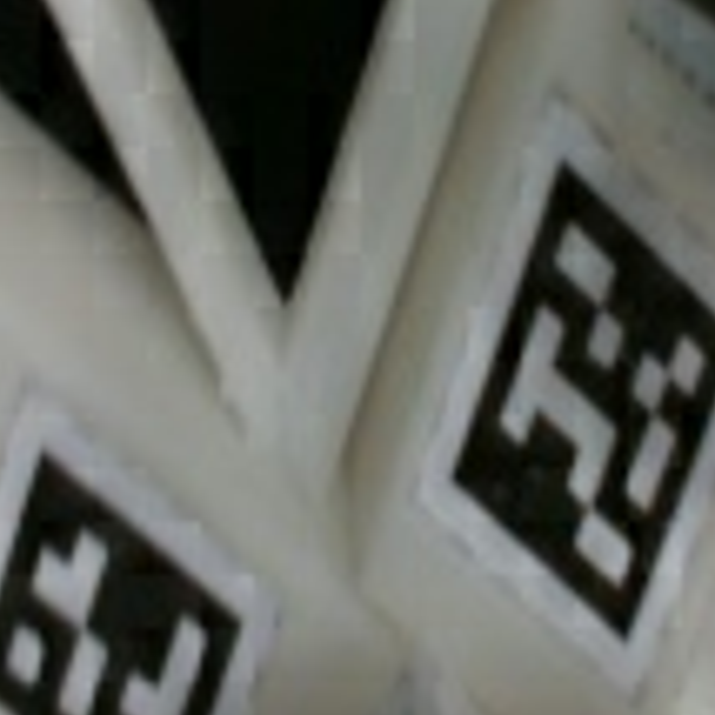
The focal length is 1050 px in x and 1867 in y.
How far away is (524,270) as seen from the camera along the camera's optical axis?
0.303 feet

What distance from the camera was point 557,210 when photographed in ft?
0.300

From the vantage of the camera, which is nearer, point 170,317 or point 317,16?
point 170,317

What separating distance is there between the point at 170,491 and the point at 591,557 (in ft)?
0.126

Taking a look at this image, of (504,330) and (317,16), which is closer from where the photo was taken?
(504,330)

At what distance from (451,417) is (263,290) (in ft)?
0.064

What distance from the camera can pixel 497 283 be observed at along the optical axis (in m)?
0.093

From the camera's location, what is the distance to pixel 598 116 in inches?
3.55

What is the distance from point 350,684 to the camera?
9.8 centimetres

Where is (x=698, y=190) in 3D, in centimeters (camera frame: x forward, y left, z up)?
(9.1, -3.0, 0.8)

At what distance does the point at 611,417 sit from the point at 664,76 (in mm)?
22

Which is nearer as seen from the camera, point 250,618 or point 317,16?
point 250,618

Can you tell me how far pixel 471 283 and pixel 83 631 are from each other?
0.039 meters

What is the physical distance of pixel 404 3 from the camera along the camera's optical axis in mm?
95

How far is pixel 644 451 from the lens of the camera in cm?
9.6

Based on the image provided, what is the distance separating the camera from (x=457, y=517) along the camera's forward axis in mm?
96

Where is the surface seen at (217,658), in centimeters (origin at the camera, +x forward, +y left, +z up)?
(9.7, 1.3, -1.5)

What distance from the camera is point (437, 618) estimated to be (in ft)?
0.320

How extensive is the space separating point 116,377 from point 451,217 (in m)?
0.031

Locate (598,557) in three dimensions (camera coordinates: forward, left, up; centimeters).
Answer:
(9.7, -2.2, -1.1)

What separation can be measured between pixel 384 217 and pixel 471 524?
18 millimetres
